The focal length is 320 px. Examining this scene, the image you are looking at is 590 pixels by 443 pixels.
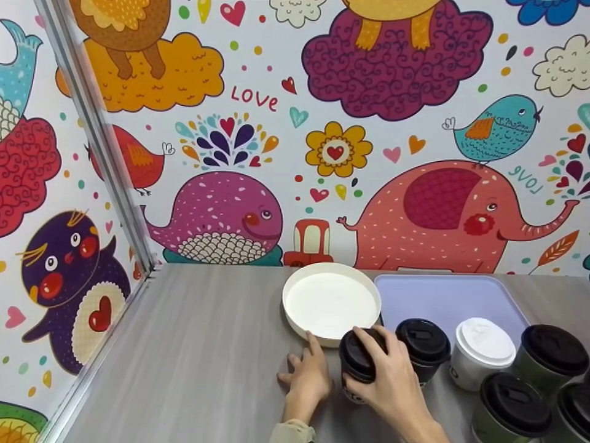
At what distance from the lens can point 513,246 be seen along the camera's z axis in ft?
2.67

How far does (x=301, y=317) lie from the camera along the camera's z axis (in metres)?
0.69

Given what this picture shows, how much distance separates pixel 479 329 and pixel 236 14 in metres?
0.70

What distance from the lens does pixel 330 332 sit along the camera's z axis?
0.66 m

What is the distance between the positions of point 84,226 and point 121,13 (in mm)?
440

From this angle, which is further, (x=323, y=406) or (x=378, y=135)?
(x=378, y=135)

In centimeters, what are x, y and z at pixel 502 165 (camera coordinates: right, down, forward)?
(43.5, -11.7, 70.0)

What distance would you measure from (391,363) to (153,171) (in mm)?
650

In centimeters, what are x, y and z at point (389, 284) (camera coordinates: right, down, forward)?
(23.2, 15.6, 80.8)

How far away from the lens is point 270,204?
0.79 meters

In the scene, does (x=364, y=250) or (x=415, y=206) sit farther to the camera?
(x=364, y=250)

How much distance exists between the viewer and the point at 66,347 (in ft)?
2.13

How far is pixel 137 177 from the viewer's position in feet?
2.54

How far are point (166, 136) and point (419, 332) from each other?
649mm

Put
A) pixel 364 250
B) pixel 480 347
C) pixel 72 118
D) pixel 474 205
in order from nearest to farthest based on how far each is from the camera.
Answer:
pixel 480 347 < pixel 72 118 < pixel 474 205 < pixel 364 250

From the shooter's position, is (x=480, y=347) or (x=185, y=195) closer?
(x=480, y=347)

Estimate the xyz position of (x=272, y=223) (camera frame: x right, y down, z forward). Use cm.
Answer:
(-6.0, 0.4, 82.3)

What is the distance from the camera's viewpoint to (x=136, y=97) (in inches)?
25.96

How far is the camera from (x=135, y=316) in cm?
76.5

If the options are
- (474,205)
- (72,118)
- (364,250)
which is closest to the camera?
(72,118)

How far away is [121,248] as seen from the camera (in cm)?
82.7

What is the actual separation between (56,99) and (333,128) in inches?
21.75

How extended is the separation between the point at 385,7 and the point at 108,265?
811 millimetres
